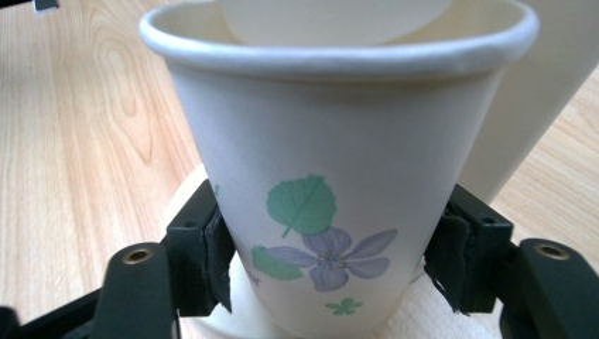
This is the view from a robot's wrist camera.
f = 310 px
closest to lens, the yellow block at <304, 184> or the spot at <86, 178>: Not in the image.
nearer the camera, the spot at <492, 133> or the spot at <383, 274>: The spot at <383, 274>.
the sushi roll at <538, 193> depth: Can't see any sushi roll.
